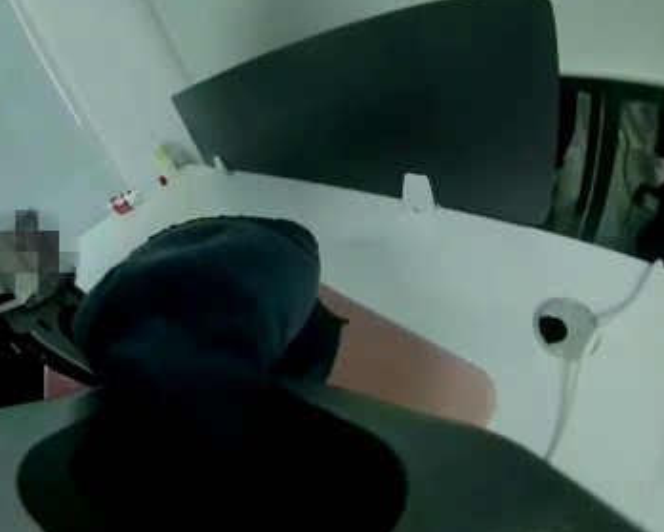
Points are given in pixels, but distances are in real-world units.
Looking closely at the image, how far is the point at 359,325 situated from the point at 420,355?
64 mm

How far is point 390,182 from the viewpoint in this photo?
1.327 ft

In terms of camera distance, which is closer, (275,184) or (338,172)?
(338,172)

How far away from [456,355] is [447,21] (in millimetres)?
284

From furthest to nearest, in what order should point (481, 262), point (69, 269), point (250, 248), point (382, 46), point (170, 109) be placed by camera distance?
point (170, 109) → point (481, 262) → point (382, 46) → point (69, 269) → point (250, 248)

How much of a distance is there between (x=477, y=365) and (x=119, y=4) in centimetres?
113.4

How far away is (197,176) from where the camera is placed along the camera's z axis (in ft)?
2.380

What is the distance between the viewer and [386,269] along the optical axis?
1.119ft

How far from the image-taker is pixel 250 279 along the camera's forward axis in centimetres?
8.3

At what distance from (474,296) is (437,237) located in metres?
0.092

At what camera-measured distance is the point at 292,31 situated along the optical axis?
0.445 m

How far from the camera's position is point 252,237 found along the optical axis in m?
0.092

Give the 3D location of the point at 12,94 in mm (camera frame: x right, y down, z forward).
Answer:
(-857, -486, 386)

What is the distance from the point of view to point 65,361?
0.580 ft

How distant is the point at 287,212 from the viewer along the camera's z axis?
47.7 cm

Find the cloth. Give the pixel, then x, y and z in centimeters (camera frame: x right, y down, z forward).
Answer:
(199, 302), at (-3.6, 1.1, 7.4)

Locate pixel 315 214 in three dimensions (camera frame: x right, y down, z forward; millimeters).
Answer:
(-23, -80, 452)

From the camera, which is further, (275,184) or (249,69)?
(275,184)
